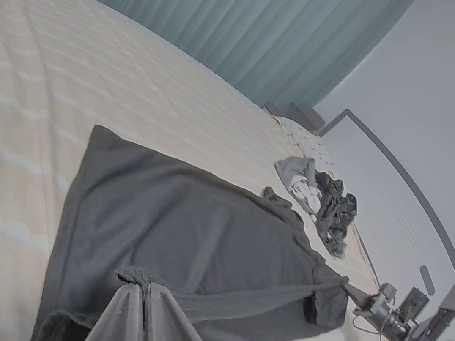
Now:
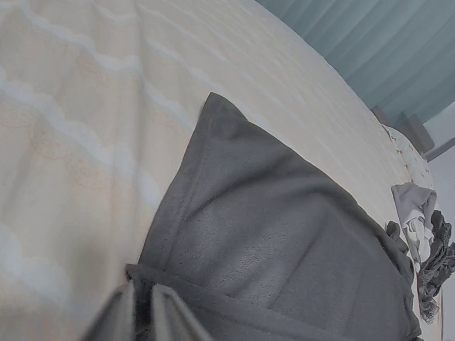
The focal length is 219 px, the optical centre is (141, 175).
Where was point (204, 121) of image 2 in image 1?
[91, 143]
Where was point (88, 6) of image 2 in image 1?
[10, 72]
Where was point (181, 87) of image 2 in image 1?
[77, 124]
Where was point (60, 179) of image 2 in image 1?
[15, 184]
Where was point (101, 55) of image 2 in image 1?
[24, 110]
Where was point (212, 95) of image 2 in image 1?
[96, 126]
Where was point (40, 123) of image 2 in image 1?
out of view
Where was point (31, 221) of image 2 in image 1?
[4, 205]
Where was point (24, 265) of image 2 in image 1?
[5, 225]
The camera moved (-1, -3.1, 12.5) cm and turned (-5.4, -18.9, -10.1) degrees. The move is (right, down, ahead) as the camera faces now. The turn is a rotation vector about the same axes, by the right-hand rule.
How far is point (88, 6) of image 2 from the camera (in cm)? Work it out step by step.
Same point in image 1: (10, 72)
Lens distortion: too large to triangulate
Estimated depth ≈ 20.7 cm
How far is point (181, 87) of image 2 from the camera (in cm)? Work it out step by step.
Same point in image 1: (77, 124)
Lens distortion: too large to triangulate
Estimated depth ≈ 19.5 cm
